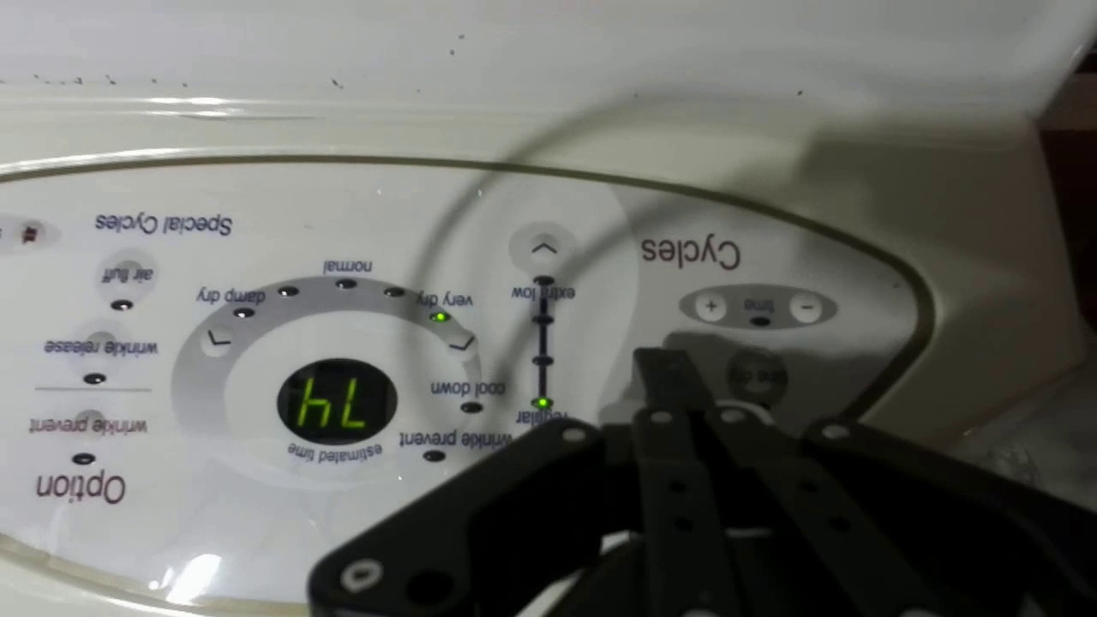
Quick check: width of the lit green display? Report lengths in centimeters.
3.4 cm

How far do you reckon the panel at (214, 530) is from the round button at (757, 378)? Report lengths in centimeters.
approx 16.1 cm

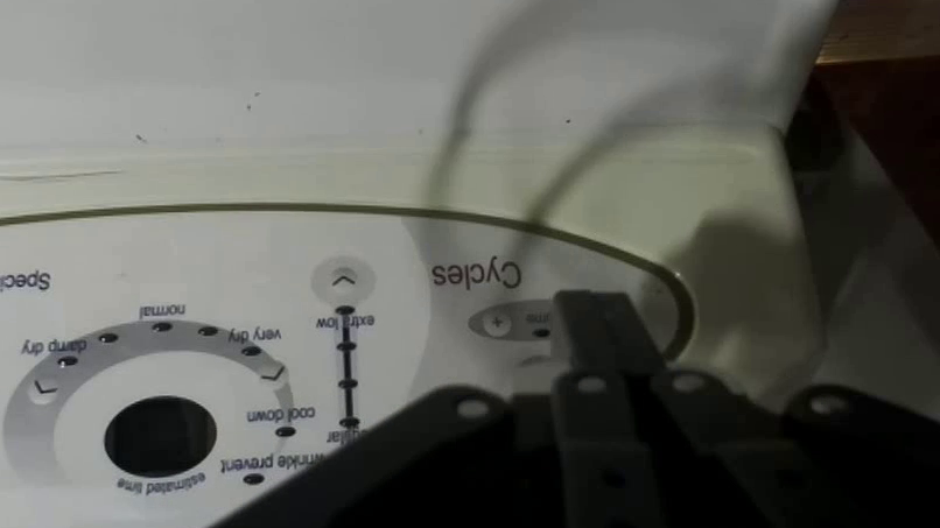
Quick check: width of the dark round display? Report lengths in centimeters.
3.5 cm

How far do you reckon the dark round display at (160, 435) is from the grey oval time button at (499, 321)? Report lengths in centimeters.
approx 11.6 cm

